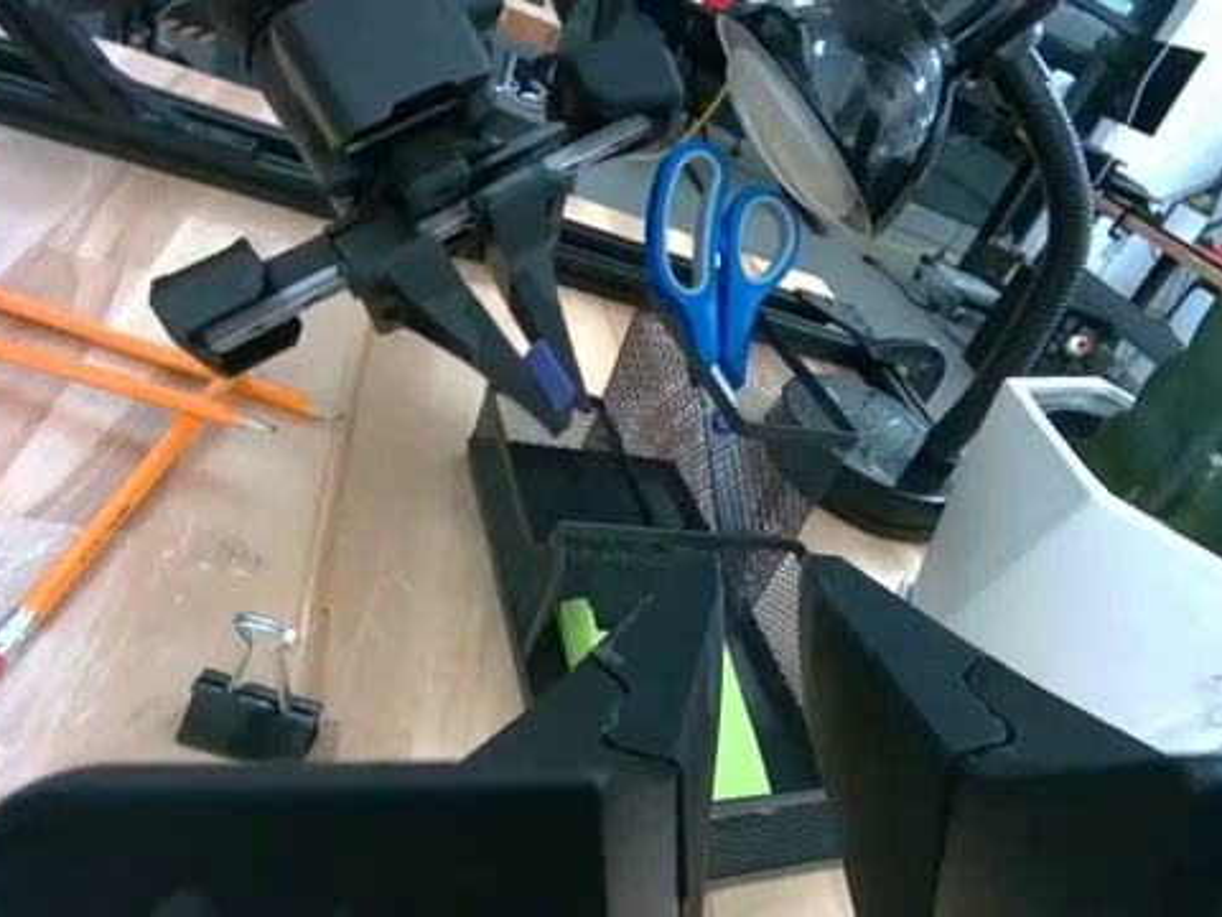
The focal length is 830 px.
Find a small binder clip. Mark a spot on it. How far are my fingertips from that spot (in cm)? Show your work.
Where the fingertips would meet: pixel (774, 593), depth ≈ 10.9 cm
Small binder clip: pixel (243, 706), depth ≈ 21.5 cm
Forward = object depth − fingertip depth = 21.5 − 10.9 = 10.6 cm
Right of the fingertips ≈ -12.9 cm
Down from the fingertips ≈ 4.9 cm
Total distance = √(forward² + right² + down²) = √(10.6² + (-12.9)² + 4.9²) = 17.4 cm
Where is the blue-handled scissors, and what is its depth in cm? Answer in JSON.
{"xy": [719, 243], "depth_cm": 35.0}
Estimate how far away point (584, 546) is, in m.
0.274
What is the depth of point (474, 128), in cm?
26.7
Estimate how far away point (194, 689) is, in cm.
21.4
